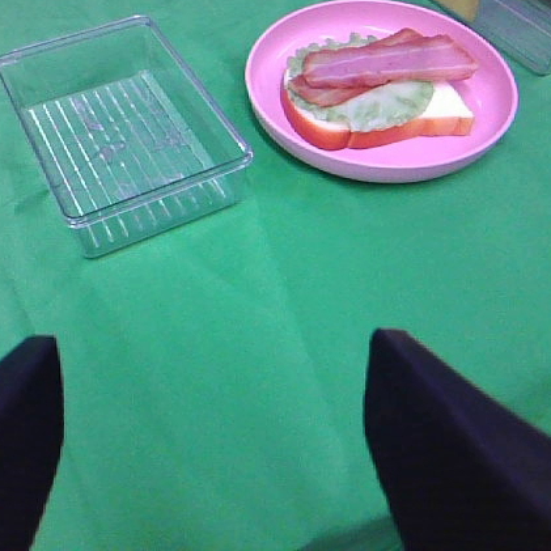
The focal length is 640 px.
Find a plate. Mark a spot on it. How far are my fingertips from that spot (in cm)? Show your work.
Where the fingertips would meet: pixel (210, 377), depth ≈ 12.1 cm
Plate: pixel (491, 93), depth ≈ 52.0 cm
Ahead = object depth − fingertip depth = 52.0 − 12.1 = 39.9 cm
Right of the fingertips ≈ 22.4 cm
Down from the fingertips ≈ -12.3 cm
Straight-line distance = √(ahead² + right² + down²) = √(39.9² + 22.4² + (-12.3)²) = 47.4 cm
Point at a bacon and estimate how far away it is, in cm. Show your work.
Location: (432, 59)
Opposite edges: (303, 69), (470, 56)
Span in pixels = √((470 − 303)² + (69 − 56)²) = 168 px
Physical span ≈ 13.5 cm
Depth = focal length × physical span / span in pixels = 640 × 13.5 / 168 = 51.4 cm
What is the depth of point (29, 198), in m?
0.475
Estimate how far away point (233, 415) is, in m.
0.367
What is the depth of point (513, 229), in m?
0.452
